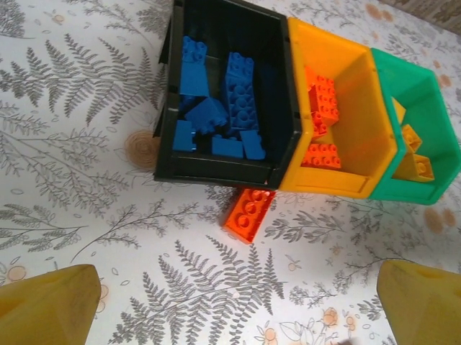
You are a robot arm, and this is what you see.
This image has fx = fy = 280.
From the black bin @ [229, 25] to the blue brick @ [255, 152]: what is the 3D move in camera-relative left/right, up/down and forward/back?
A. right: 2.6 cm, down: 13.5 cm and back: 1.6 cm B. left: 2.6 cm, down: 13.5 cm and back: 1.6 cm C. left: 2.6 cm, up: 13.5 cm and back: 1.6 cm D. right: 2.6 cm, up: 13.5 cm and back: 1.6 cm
A. right: 2.6 cm, down: 13.5 cm and back: 1.6 cm
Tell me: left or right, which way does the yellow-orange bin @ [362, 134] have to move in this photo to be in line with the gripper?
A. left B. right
A. left
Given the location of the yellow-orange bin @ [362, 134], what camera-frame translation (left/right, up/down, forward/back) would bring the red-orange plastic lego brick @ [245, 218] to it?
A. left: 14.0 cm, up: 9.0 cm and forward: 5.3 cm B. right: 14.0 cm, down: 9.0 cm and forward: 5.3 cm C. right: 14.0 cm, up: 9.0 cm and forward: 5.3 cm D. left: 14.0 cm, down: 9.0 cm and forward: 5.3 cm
C. right: 14.0 cm, up: 9.0 cm and forward: 5.3 cm
